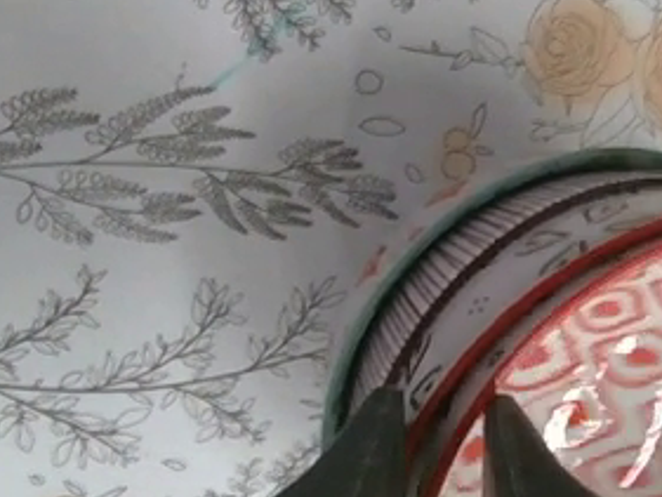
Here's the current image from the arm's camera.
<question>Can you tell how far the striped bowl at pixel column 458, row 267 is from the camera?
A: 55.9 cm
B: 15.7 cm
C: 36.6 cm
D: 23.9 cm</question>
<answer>B: 15.7 cm</answer>
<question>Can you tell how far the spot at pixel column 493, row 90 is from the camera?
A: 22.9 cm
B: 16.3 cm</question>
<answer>A: 22.9 cm</answer>
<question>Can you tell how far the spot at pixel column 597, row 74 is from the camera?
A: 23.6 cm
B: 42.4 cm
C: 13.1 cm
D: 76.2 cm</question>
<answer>A: 23.6 cm</answer>
